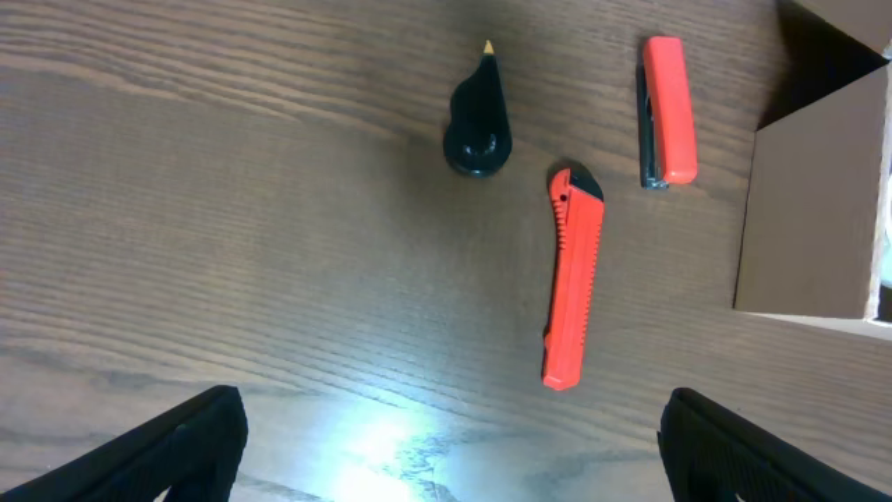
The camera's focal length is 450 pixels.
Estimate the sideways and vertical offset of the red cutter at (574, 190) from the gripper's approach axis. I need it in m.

right by 0.085, down by 0.025

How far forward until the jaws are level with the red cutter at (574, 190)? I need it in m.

0.223

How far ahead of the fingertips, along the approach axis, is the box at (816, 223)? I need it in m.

0.171

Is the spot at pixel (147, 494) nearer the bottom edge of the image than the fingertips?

yes

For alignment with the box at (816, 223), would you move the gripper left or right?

right

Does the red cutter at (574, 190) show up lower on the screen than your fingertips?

no

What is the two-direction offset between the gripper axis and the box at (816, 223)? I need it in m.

right by 0.213, down by 0.028

